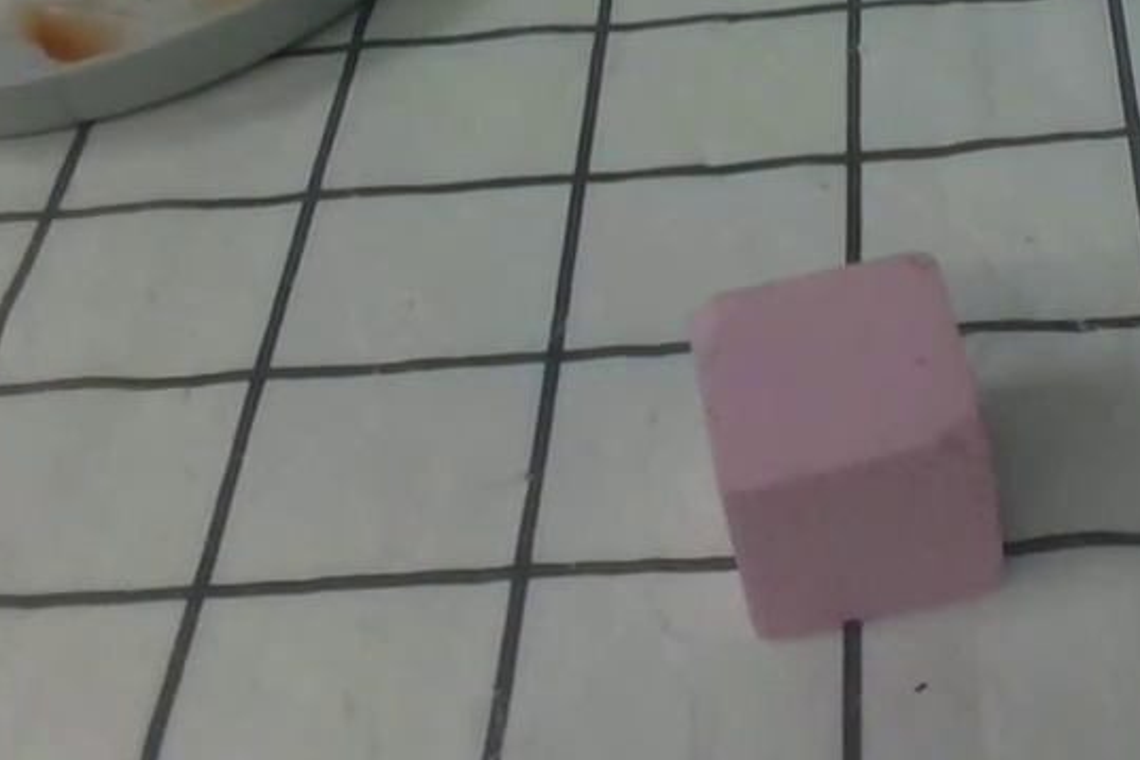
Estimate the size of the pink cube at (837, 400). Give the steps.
Real span ≈ 4.7 cm
Edge pixels: (809, 275), (887, 614)
Apparent span = √((887 - 809)² + (614 - 275)²) = 348 px
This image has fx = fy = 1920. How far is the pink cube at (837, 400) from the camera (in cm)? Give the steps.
Depth = focal length × real span / apparent span = 1920 × 4.7 / 348 = 25.9 cm
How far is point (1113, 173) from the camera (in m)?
0.318
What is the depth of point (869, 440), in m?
0.242
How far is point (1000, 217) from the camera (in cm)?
31.4
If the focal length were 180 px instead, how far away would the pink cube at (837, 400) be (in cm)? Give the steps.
Depth = focal length × real span / apparent span = 180 × 4.7 / 348 = 2.4 cm
